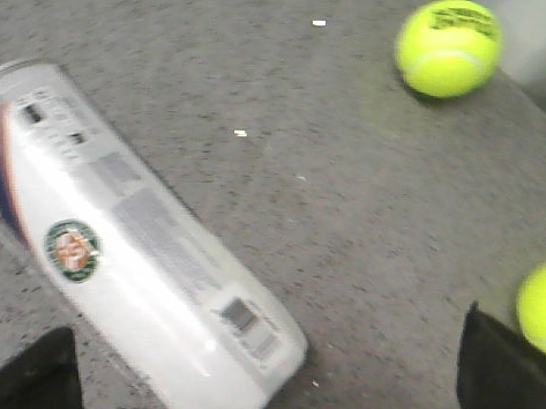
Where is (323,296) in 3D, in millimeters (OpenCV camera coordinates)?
(32, 57, 354)

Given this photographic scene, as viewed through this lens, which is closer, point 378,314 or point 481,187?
point 378,314

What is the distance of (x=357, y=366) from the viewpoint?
0.342 metres

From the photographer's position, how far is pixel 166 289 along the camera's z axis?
0.842 ft

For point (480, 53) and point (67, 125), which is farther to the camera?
point (480, 53)

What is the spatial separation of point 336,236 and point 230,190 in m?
0.076

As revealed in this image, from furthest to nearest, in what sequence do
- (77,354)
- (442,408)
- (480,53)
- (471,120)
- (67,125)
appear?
(471,120) > (480,53) > (442,408) > (77,354) > (67,125)

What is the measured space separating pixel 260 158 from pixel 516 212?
0.627 ft

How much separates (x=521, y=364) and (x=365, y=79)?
356 millimetres

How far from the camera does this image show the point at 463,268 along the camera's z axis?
1.271 ft

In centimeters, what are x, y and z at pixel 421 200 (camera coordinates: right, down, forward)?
(10.4, -0.3, 40.0)

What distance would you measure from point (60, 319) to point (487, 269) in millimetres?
276

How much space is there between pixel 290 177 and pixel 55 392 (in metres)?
0.288

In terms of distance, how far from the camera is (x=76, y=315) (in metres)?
0.314

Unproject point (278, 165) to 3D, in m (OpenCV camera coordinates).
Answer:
(0.004, -0.026, 0.380)

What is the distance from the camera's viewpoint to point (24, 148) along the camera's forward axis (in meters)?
0.262

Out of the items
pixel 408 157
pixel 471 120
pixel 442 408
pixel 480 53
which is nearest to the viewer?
pixel 442 408

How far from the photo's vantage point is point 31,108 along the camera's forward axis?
10.63 inches

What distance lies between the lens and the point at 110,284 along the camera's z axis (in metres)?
0.254

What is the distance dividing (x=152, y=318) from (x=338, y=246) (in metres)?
0.153

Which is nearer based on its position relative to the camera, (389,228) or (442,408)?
(442,408)

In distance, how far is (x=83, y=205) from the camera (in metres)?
0.259

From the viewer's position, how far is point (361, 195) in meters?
0.388
